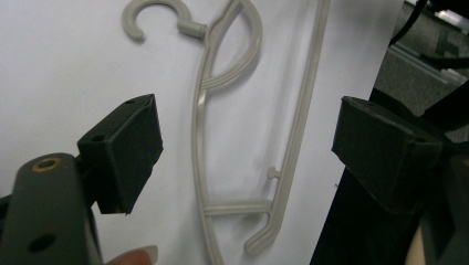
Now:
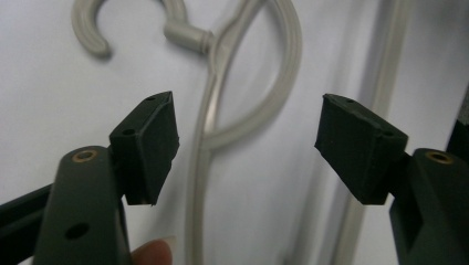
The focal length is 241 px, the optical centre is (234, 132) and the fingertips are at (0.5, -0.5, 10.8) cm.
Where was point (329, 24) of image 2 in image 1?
[283, 23]
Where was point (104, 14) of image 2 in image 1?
[140, 17]
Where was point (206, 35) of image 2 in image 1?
[203, 27]
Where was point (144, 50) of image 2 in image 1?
[164, 37]
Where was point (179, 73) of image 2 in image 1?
[186, 51]
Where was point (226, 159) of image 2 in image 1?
[221, 97]
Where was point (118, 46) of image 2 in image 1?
[149, 35]
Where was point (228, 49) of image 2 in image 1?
[217, 36]
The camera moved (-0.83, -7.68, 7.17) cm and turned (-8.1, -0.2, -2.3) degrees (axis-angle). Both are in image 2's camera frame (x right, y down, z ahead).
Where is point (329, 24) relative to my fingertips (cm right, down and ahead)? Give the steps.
Same point in image 1: (283, 23)
Lens distortion: small
Without the rotation = (283, 23) rotated by (8.1, 0.2, 2.3) degrees = (293, -19)
Parallax in y = -19 − 24 = -43 px
Pixels from centre = -19 − 132 = -151 px
Depth = (focal length × move down − pixels from centre × move ahead) / parallax = (241 × (-7.68) − (-151) × 7.17) / (-43) = (-1850.88 − (-1082.67)) / (-43) = -768.21 / (-43) = 17.9 cm
Right of the camera = (x − centre x) × depth / focal length = (329 − 234) × 17.9 / 241 = 7.1 cm
Down from the camera = (y − centre y) × depth / focal length = (24 − 132) × 17.9 / 241 = -8.0 cm
From the fingertips = (right, down, depth) − fingertips = (7.1, -8.0, 17.9) − (0.5, -0.5, 10.8) = (6.6, -7.5, 7.1) cm
Between the fingers? no
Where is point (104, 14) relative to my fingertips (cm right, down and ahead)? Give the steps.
Same point in image 1: (140, 17)
Lens distortion: small
Without the rotation = (140, 17) rotated by (8.1, 0.2, 2.3) degrees = (139, -32)
Parallax in y = -32 − 14 = -46 px
Pixels from centre = -32 − 132 = -164 px
Depth = (focal length × move down − pixels from centre × move ahead) / parallax = (241 × (-7.68) − (-164) × 7.17) / (-46) = (-1850.88 − (-1175.88)) / (-46) = -675 / (-46) = 14.7 cm
Right of the camera = (x − centre x) × depth / focal length = (104 − 234) × 14.7 / 241 = -7.9 cm
Down from the camera = (y − centre y) × depth / focal length = (14 − 132) × 14.7 / 241 = -7.2 cm
From the fingertips = (right, down, depth) − fingertips = (-7.9, -7.2, 14.7) − (0.5, -0.5, 10.8) = (-8.4, -6.7, 3.9) cm
Between the fingers? no
